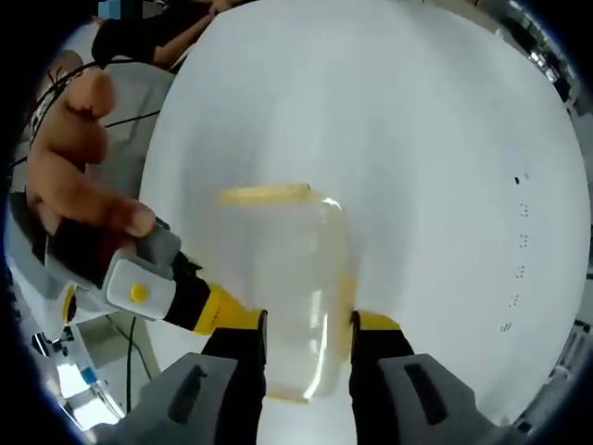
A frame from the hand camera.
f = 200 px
Prompt: Need depth of the spot at (250, 221) from the camera. Roughly is fine. Reply in plain English.
Response: As far as I can tell, the spot at (250, 221) is 205 mm from the camera.

Prompt: Checking: how far is the spot at (332, 278) from my camera right now? Roughly is fine. Reply in plain English.
Response: The depth of the spot at (332, 278) is 188 mm.

Prompt: Guess how far the spot at (163, 278) is from the lens. Roughly is fine. Reply in plain English.
Response: From the viewpoint of this photo, the spot at (163, 278) is 65 mm away.

Prompt: Ranking the spot at (175, 160) and the spot at (334, 116) by distance from the camera, which comes out farther? Reply in plain English.
Response: From the camera's viewpoint, the farther of the spot at (175, 160) and the spot at (334, 116) is the spot at (175, 160).

Prompt: How much distance separates the camera from the spot at (182, 81)? Roughly is fine. Reply in plain English.
Response: From the lens, the spot at (182, 81) is about 242 mm away.

Prompt: Tell me the distance from the viewpoint to the spot at (353, 231). Roughly is fine. Reply in plain English.
Response: The spot at (353, 231) sits 185 mm from the camera.

